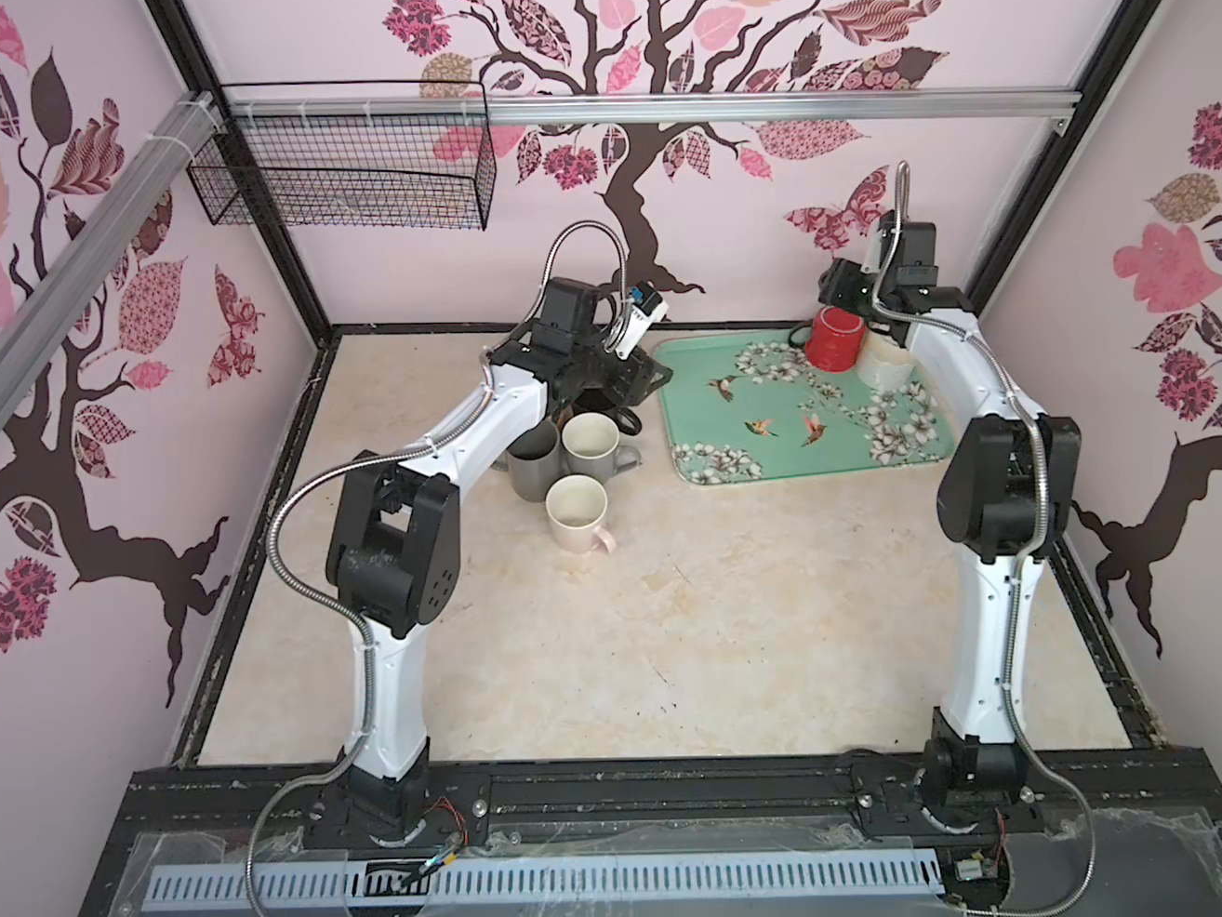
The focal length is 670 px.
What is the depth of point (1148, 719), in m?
0.86
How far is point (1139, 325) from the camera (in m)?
0.85
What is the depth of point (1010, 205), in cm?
109.7
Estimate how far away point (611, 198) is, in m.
1.08
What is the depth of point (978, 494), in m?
0.60
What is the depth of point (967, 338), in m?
0.69
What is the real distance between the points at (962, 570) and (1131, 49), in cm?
73.3
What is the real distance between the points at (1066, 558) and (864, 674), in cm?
40.1
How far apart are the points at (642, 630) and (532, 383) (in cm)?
40.6
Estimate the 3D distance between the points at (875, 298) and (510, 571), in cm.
59.5
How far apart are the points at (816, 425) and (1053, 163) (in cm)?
51.7
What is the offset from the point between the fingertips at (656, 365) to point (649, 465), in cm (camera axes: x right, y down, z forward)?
-0.3, 15.1, 11.7
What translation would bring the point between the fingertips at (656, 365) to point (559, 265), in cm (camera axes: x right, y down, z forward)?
-11.7, -10.3, -18.4
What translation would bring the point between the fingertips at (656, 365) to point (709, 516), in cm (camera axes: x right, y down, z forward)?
8.2, 22.0, 6.4
